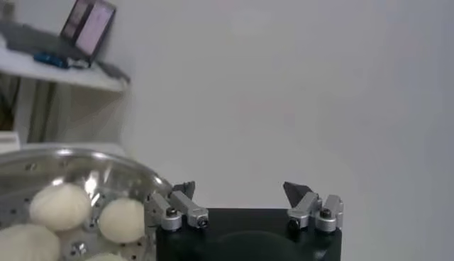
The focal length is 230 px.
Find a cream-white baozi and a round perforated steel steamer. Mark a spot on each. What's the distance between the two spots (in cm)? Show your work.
Cream-white baozi: at (60, 206), depth ≈ 33.4 cm
Round perforated steel steamer: at (112, 178), depth ≈ 43.8 cm
Difference in the image plane ≈ 3.1 cm
Depth difference = 43.8 − 33.4 = 10.4 cm
Total distance = √(difference in the image plane² + depth difference²) = √(3.1² + 10.4²) = 10.9 cm
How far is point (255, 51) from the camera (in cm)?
57.9
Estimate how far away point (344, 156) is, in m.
0.451
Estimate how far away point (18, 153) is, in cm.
33.5
